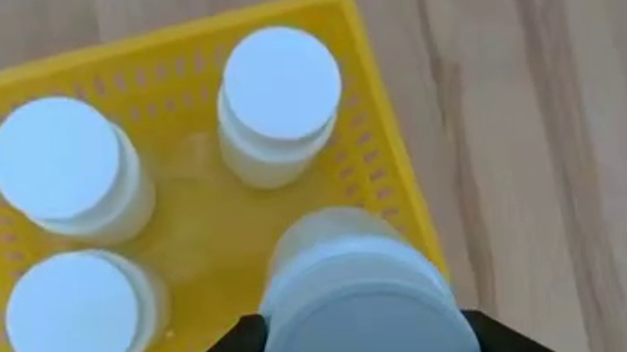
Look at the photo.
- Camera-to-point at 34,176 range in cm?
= 15.9
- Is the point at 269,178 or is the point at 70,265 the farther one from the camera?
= point at 269,178
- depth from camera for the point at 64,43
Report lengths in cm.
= 24.4
